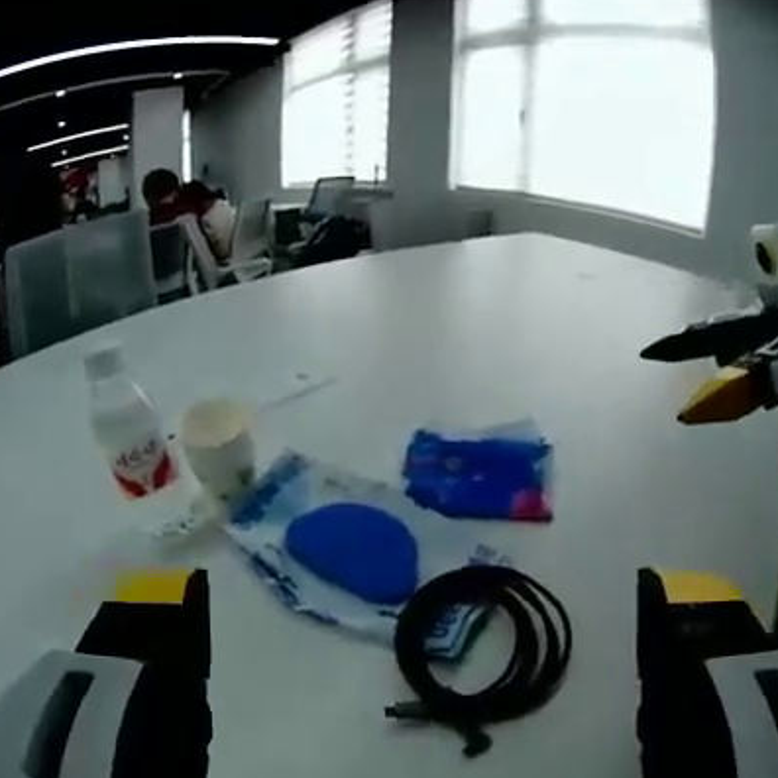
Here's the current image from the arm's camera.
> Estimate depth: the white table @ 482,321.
I'd estimate 0.731 m.
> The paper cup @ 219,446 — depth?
Somewhere near 0.292 m.
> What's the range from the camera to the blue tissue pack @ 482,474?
0.369 m from the camera.
